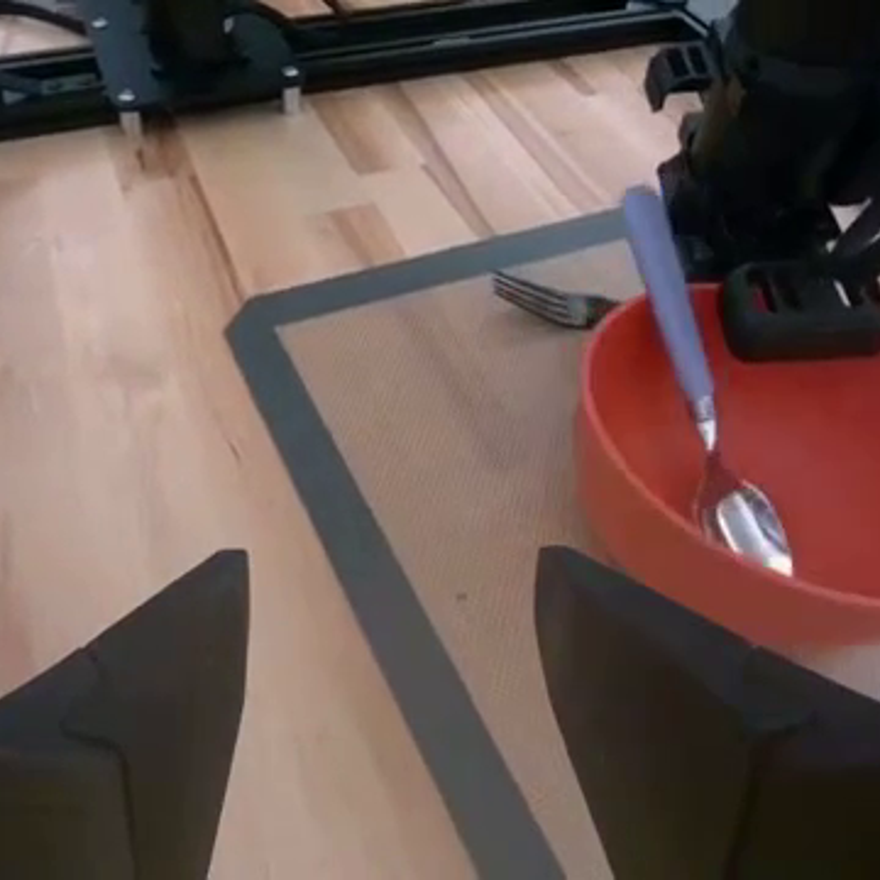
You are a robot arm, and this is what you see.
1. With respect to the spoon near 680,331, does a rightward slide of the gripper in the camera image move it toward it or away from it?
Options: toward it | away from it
toward it
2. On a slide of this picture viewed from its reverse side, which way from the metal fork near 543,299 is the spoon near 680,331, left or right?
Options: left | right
left
